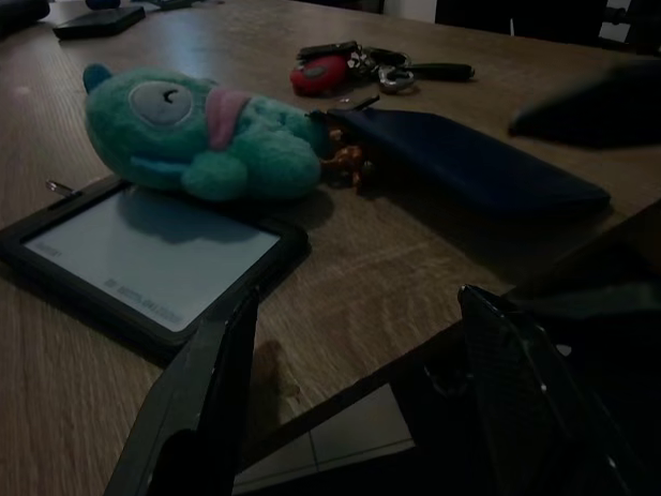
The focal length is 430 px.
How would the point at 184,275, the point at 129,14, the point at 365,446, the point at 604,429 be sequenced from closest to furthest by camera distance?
the point at 604,429 < the point at 184,275 < the point at 129,14 < the point at 365,446

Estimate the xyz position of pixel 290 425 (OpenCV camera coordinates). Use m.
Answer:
(-0.010, 0.045, 0.108)

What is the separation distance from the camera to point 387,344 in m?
0.125

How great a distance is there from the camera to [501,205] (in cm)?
14.4

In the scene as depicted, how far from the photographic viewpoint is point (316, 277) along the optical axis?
0.150 meters

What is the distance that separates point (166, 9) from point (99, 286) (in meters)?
0.789

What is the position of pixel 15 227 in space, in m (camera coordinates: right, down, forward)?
(-0.123, -0.008, 0.166)

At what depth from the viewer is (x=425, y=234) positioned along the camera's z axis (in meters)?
0.167

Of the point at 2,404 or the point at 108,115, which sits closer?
the point at 2,404

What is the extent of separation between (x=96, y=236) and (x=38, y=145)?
0.462 feet

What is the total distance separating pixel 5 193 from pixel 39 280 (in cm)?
9.2

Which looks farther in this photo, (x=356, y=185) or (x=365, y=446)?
(x=365, y=446)

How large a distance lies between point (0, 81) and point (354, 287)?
1.438 ft

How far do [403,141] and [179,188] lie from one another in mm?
91

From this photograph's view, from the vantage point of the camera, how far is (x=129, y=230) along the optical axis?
16.7 centimetres

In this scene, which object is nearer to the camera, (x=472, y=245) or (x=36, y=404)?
(x=36, y=404)

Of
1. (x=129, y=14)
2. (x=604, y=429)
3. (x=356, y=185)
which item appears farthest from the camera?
(x=129, y=14)

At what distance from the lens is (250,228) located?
0.167m

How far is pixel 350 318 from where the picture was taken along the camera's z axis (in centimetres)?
13.4

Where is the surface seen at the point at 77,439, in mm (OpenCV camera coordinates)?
(-62, 47, 104)

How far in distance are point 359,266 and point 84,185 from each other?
0.144 m

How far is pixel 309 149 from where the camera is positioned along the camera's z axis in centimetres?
18.0

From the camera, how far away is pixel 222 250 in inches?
6.14
